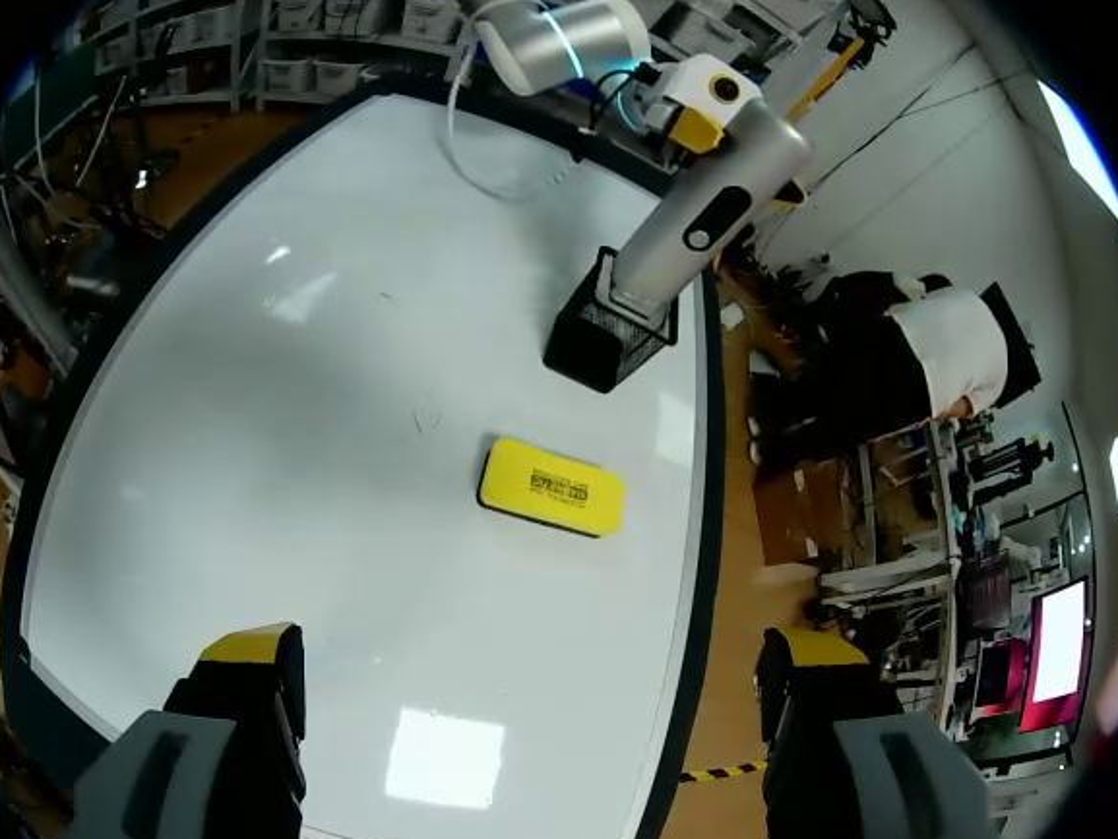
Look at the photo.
**For a two-finger grasp, how wide is the yellow eraser in centimeters? Answer in a sentence.**
From the image, the width of the yellow eraser is estimated at 5.2 cm.

**What's the end-to-end length of the yellow eraser in centimeters? Answer in a sentence.**
The object referred to as the yellow eraser is roughly 11.2 cm long.

**What's the z-distance of the yellow eraser from the camera in centimeters? Answer in a sentence.**
The depth of the yellow eraser is 29.5 cm.

